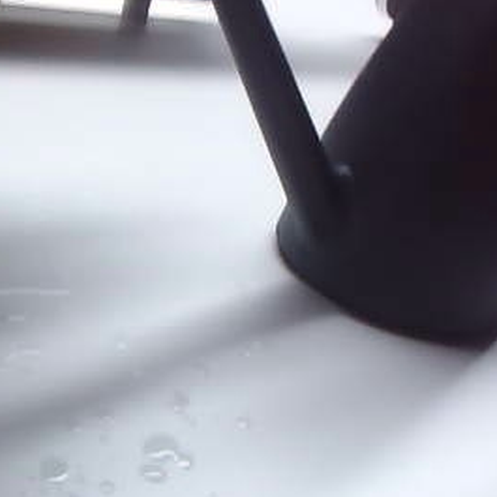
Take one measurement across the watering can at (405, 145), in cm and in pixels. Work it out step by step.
Real span ≈ 15.4 cm
Edges: (398, 331), (412, 3)
Apparent span = sqrt((412 - 398)^2 + (331 - 3)^2) = 328 px
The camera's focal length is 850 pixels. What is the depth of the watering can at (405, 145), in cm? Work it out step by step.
Depth = focal length * real span / apparent span = 850 * 15.4 / 328 = 39.9 cm
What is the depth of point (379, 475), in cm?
34.2
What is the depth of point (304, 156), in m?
0.395
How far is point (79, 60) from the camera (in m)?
0.623
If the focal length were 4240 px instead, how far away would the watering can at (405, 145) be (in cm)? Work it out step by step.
Depth = focal length * real span / apparent span = 4240 * 15.4 / 328 = 199.1 cm
